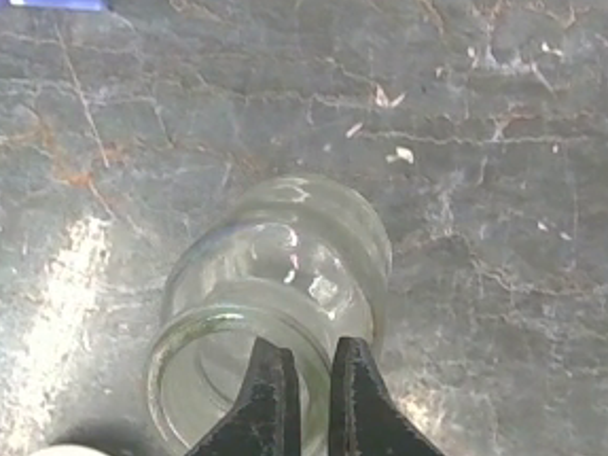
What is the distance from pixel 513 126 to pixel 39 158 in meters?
0.197

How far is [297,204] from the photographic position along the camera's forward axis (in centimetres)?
17.3

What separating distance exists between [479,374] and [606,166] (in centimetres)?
10.2

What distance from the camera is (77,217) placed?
1.129 ft

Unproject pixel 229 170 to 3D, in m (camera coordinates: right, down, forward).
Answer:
(-0.030, -0.024, 0.344)

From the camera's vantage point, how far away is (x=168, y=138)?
0.345 meters

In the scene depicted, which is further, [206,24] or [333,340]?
[206,24]

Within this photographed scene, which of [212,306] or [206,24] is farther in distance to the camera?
[206,24]

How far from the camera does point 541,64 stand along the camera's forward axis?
34.4cm

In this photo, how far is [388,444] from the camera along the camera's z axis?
3.70 inches

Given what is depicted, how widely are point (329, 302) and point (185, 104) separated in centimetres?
20.9

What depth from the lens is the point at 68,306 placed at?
34.2 cm

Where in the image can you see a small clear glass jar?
(284, 264)

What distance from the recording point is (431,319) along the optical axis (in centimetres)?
33.9

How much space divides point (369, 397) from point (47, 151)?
0.267m

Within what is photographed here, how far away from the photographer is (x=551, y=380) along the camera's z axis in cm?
33.7

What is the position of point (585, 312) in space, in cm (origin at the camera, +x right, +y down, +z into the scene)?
(11.7, 3.5, 33.9)
